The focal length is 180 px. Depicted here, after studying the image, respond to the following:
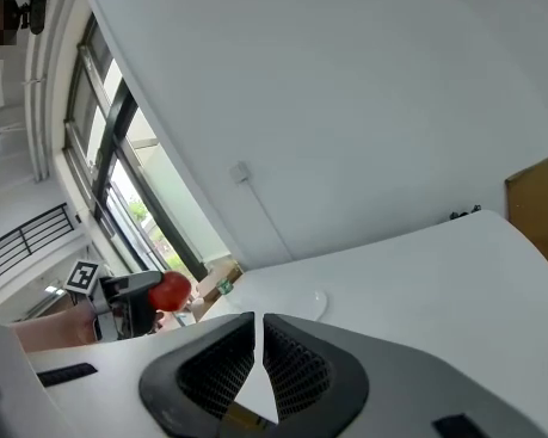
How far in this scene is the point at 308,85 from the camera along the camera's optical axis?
0.584m

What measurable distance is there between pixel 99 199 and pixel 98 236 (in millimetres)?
1057

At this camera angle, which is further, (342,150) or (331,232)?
(331,232)

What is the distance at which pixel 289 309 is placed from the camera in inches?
21.09

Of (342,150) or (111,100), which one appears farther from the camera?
(111,100)

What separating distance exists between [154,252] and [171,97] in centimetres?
206.1

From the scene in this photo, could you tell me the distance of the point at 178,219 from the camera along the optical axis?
166.0 cm

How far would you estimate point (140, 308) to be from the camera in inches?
10.05

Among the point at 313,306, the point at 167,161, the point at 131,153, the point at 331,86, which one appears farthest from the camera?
the point at 131,153

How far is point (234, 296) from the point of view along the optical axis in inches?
32.05

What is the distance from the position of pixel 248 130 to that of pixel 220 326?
799 millimetres

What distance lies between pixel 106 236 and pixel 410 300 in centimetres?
451.9

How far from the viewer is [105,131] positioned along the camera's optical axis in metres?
1.478

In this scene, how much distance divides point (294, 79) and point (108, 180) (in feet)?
9.370

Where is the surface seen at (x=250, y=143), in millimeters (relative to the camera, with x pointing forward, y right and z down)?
(766, -103, -336)

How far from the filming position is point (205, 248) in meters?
1.666

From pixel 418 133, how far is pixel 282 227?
2.248ft

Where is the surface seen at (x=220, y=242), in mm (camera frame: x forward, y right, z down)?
(1546, -475, 212)

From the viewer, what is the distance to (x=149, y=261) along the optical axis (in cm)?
227.5

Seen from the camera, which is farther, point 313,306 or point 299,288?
point 299,288

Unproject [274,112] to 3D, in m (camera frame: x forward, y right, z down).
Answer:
(0.674, 0.005, -0.430)

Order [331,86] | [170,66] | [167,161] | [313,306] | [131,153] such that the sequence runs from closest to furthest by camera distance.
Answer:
[313,306], [331,86], [170,66], [167,161], [131,153]

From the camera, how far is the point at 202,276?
179.8cm
